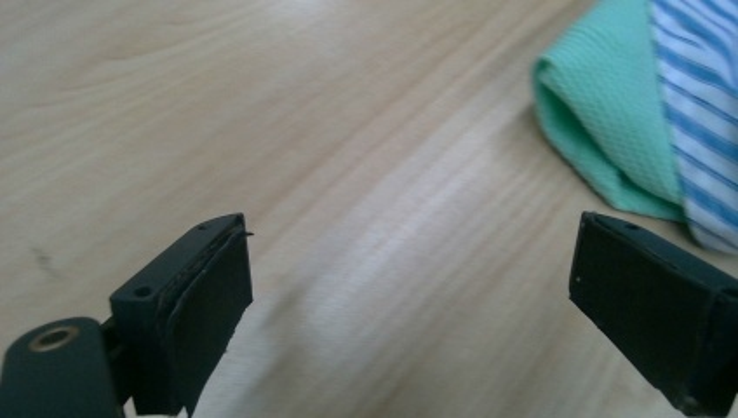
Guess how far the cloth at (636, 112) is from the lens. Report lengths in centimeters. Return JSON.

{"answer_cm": 14.7}

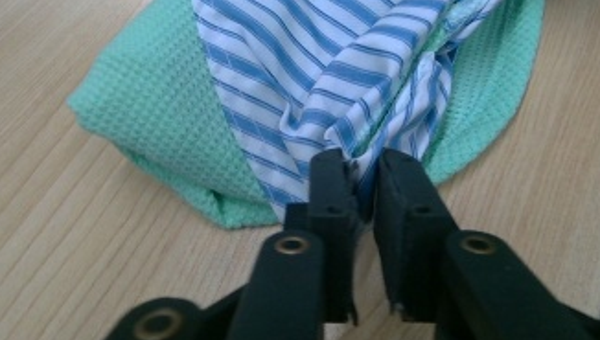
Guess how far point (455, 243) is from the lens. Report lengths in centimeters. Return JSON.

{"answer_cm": 6.9}

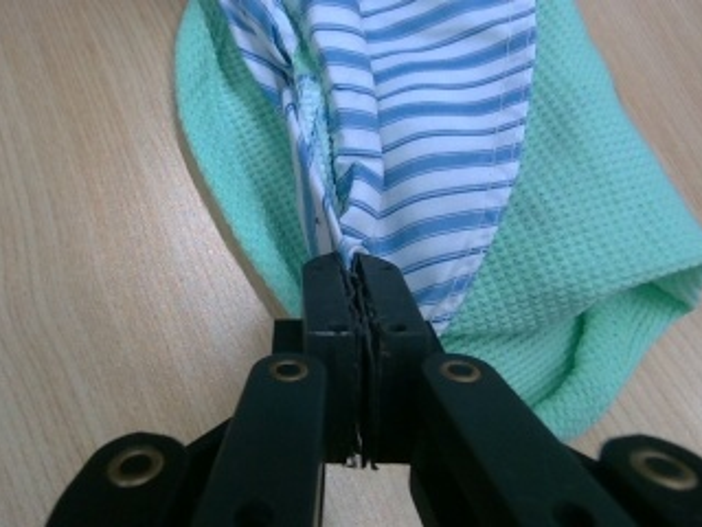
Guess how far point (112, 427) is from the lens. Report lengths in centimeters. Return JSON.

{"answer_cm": 10.3}

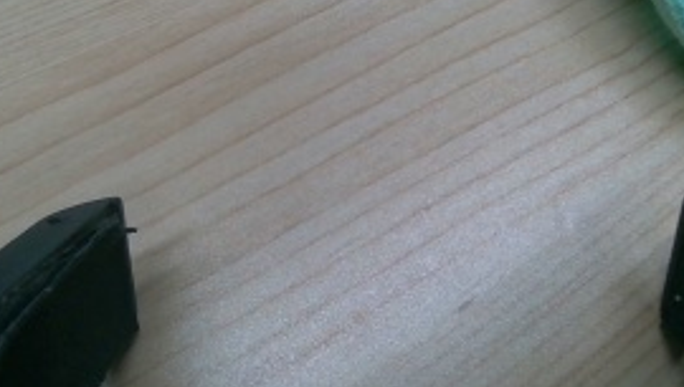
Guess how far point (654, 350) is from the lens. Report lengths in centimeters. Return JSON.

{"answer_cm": 9.4}

